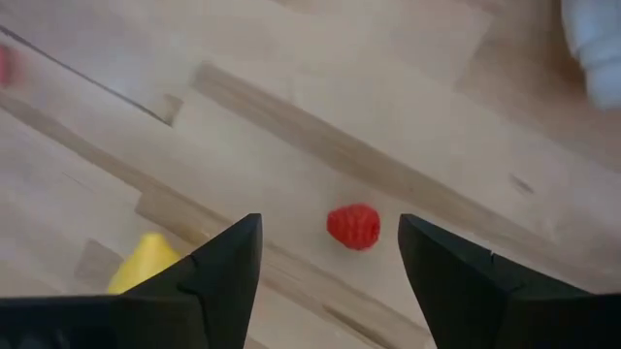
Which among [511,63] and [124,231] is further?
[124,231]

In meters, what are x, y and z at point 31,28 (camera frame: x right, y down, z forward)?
(-0.169, -0.090, 0.191)

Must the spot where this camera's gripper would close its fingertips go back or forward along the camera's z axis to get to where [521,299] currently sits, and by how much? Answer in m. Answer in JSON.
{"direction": "back", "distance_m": 0.052}

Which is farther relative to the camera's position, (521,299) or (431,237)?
(431,237)

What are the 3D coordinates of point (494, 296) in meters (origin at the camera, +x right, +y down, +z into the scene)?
(0.037, 0.024, 0.063)

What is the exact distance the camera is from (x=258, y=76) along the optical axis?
172 millimetres

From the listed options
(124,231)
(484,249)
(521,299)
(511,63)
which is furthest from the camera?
(124,231)

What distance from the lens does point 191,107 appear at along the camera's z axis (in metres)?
0.179

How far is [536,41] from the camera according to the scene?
0.494ft

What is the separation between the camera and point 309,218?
17.4 centimetres

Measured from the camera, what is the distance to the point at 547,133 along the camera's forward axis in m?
0.153

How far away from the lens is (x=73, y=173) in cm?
19.4

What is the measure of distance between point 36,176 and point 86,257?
61mm

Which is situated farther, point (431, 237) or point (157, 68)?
point (157, 68)

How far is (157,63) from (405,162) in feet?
0.489

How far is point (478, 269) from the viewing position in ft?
0.226

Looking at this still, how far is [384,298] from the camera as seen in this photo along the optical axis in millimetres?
171

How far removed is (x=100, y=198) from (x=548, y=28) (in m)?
0.260

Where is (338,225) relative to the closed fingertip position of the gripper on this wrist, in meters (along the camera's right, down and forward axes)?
(0.004, 0.007, 0.052)

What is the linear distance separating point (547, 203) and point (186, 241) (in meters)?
0.195

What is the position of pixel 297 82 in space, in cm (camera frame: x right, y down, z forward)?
(-0.7, -5.0, 16.9)

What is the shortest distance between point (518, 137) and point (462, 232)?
0.180 feet

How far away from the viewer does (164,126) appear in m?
0.182

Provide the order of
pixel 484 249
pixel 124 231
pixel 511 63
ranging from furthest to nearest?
pixel 124 231, pixel 511 63, pixel 484 249

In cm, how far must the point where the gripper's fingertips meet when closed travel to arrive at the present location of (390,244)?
7.0

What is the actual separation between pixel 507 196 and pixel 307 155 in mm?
104

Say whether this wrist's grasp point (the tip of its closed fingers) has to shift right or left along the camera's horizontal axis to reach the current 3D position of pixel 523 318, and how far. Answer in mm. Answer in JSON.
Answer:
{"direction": "right", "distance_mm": 28}
